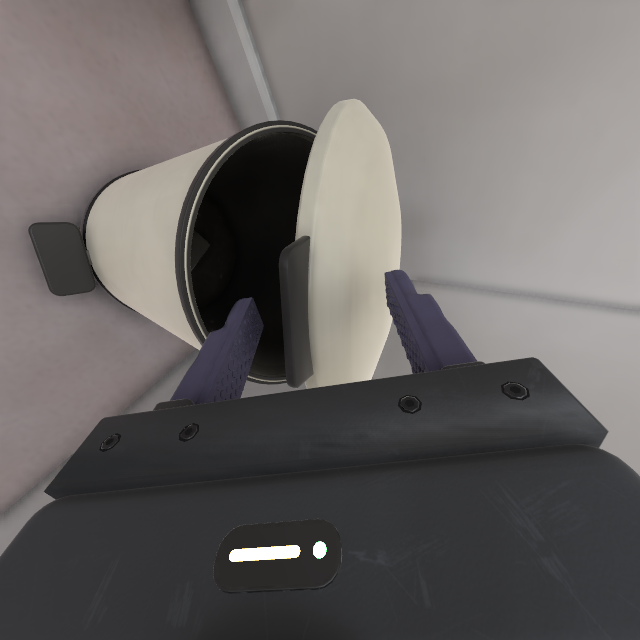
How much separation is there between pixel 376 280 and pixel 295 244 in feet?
0.240

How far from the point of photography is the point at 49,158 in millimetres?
365

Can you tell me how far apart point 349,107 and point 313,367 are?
154mm

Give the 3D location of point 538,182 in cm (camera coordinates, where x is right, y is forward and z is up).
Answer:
(26.5, 33.4, 16.7)

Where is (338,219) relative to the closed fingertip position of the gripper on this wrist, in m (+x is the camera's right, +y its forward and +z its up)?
(0.009, -0.012, 0.040)

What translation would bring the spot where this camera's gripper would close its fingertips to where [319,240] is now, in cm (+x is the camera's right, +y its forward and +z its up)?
(0.0, -1.7, 2.8)

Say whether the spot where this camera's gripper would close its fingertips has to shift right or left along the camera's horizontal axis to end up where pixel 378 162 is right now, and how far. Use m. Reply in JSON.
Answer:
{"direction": "right", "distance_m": 0.036}

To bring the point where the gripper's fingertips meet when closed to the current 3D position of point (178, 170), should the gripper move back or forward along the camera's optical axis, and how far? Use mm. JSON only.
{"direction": "forward", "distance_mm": 74}

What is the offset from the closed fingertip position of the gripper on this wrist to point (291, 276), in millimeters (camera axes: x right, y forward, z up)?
(-12, -34, 8)

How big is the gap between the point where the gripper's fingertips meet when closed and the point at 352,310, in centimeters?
2.0

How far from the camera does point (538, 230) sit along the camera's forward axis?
0.366 meters

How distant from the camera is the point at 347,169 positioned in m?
0.145

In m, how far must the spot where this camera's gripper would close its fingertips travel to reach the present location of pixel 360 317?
0.030

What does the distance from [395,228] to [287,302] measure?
0.407 feet

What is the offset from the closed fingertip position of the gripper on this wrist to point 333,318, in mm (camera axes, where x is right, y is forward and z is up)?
(7, -3, -10)

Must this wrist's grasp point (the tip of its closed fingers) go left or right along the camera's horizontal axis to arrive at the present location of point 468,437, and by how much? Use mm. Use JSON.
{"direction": "right", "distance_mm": 26}

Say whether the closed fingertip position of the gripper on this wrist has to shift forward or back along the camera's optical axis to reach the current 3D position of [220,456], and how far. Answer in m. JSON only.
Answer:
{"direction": "back", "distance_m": 0.095}

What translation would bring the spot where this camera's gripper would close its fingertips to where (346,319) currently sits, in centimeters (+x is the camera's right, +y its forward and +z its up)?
(1.5, 0.2, -1.1)

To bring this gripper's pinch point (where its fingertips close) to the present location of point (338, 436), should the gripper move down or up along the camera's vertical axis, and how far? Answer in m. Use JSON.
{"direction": "down", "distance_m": 0.034}

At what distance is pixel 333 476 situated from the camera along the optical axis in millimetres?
49
